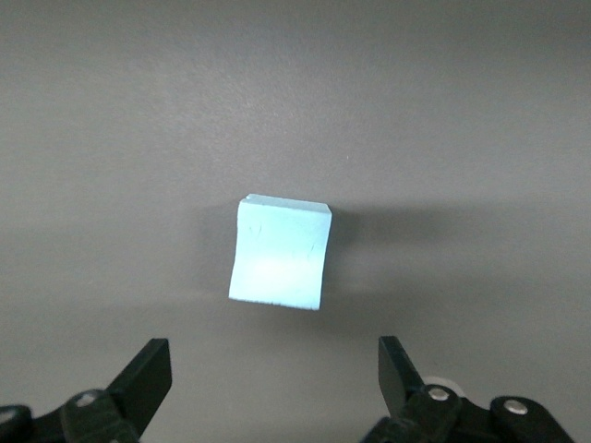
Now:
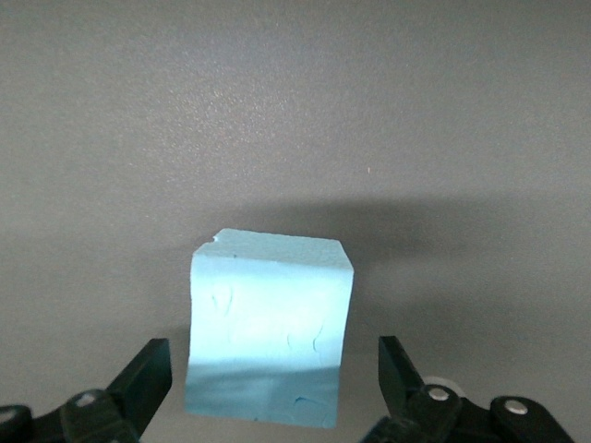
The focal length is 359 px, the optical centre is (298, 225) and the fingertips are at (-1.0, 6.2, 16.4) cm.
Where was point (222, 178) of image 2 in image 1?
[250, 160]
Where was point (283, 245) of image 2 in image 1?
[290, 204]
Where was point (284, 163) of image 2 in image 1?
[292, 152]
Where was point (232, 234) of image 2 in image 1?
[257, 196]
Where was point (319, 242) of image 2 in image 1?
[314, 204]
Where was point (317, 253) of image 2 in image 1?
[311, 207]
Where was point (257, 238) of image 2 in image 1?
[273, 199]
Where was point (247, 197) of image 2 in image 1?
[266, 174]
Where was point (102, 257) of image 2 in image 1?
[166, 211]
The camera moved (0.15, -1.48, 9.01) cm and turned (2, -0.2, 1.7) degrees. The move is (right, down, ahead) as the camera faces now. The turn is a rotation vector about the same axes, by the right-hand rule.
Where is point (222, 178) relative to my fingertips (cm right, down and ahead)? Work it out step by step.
Match in image 1: (250, 160)
Lens distortion: small
Without the rotation = (250, 160) rotated by (-2, 0.2, -1.7) degrees = (250, 174)
Disparity in x = 250 - 222 = 28 px
Pixels from centre = 250 - 298 = -48 px
Depth = (focal length · move right - pixels from centre · move ahead) / disparity = (359 · 0.15 - (-48) · 9.01) / 28 = (53.85 - (-432.48)) / 28 = 486.33 / 28 = 17.4 cm
Right of the camera = (x - centre x) · depth / focal length = (222 - 298) · 17.4 / 359 = -3.7 cm
Down from the camera = (y - centre y) · depth / focal length = (178 - 225) · 17.4 / 359 = -2.3 cm
Offset = (right, down, depth) - fingertips = (-3.7, -2.3, 17.4) - (-1.0, 6.2, 16.4) = (-2.7, -8.5, 1.0) cm
Between the fingers? no
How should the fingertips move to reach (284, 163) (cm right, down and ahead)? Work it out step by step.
Match in image 1: (292, 152)
Lens distortion: small
Without the rotation = (292, 152) rotated by (-2, 0.2, -1.7) degrees = (291, 165)
Disparity in x = 291 - 284 = 7 px, too small to triangulate
Depth by eye ≈ 17.5 cm
Right of the camera = (x - centre x) · depth / focal length = (284 - 298) · 17.5 / 359 = -0.7 cm
Down from the camera = (y - centre y) · depth / focal length = (163 - 225) · 17.5 / 359 = -3.0 cm
Offset = (right, down, depth) - fingertips = (-0.7, -3.0, 17.5) - (-1.0, 6.2, 16.4) = (0.3, -9.2, 1.1) cm
Between the fingers? no
